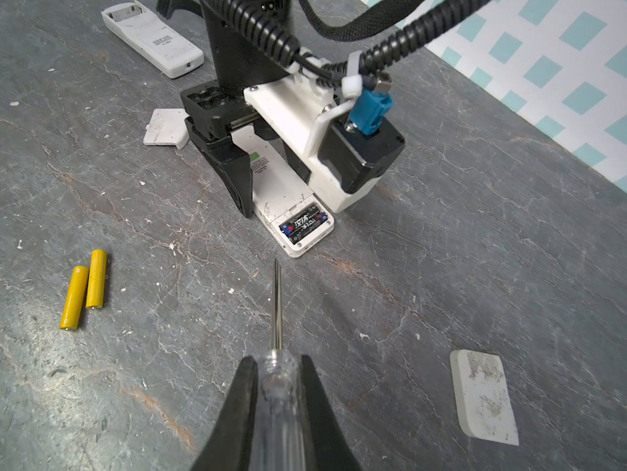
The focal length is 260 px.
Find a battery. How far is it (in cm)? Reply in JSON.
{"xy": [96, 283], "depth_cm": 20.0}
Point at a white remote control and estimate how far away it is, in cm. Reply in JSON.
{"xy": [130, 20], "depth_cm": 34.6}
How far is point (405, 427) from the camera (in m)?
0.190
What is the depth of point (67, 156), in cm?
26.0
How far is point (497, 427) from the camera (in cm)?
18.8
